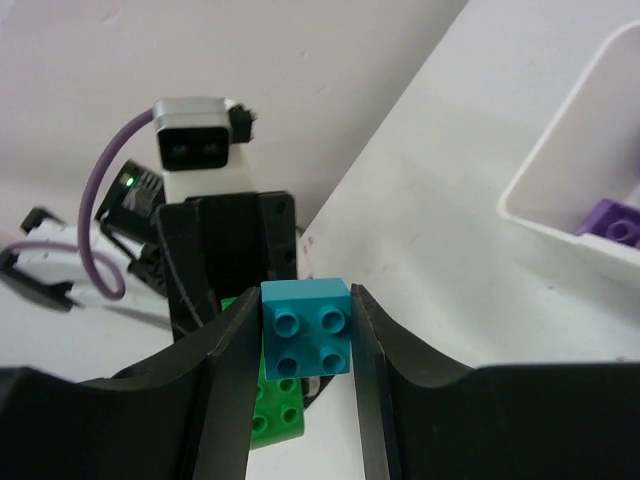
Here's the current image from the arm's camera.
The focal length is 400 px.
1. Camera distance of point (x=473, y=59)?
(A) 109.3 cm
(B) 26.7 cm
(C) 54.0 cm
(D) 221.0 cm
C
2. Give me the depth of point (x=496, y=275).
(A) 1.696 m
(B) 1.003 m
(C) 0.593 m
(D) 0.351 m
D
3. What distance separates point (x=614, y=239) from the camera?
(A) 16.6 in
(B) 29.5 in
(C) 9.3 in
C
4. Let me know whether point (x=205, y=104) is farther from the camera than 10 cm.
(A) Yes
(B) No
A
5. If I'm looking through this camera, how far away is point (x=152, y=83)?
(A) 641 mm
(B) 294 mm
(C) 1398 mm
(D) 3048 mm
A
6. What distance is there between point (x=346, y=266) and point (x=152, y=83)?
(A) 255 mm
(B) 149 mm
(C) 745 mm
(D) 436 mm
D
